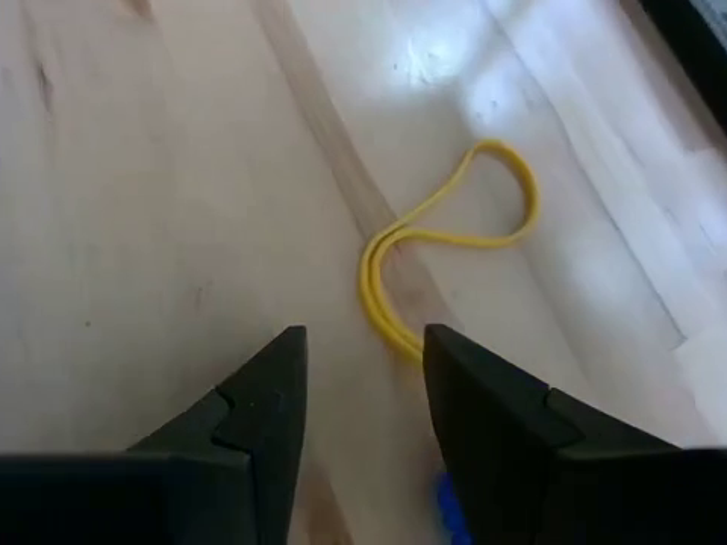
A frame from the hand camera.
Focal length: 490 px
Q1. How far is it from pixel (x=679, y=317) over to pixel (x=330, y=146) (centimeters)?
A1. 15cm

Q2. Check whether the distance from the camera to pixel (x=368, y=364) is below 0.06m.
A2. No

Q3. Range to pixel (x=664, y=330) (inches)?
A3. 7in

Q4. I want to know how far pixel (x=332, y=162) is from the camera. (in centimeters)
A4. 14cm

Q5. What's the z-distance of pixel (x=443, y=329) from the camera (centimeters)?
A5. 11cm

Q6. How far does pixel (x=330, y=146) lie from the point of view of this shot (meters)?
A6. 0.15m

